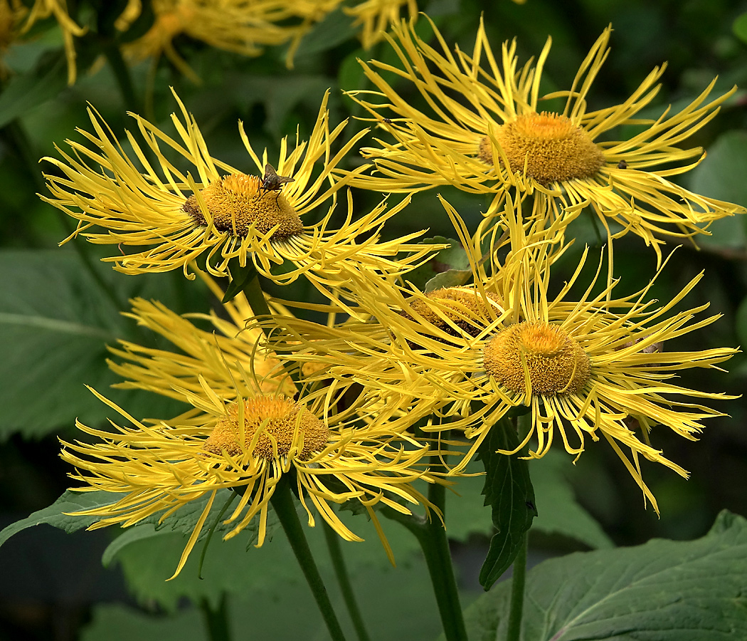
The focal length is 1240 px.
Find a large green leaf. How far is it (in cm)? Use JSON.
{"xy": [505, 500], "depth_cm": 23.5}
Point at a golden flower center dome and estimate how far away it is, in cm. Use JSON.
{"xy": [546, 147], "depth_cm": 27.5}
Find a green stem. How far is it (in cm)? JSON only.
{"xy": [264, 310], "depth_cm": 25.5}
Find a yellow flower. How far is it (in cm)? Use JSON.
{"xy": [526, 360], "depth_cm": 23.0}
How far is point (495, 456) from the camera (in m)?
0.236
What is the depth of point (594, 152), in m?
0.284
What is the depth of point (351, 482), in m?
0.238
